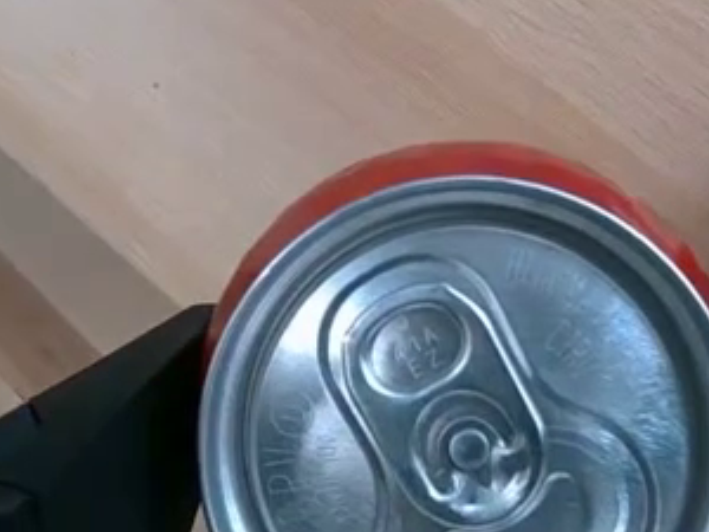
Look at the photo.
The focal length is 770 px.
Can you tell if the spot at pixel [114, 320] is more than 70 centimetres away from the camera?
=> No.
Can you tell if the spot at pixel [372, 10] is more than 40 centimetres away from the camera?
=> No.
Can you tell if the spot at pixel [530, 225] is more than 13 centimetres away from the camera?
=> No.
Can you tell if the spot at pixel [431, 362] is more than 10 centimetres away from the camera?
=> No.
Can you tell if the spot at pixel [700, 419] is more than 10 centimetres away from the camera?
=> No.
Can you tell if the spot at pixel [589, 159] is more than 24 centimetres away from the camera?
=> No.
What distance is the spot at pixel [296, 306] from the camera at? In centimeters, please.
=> 7.5
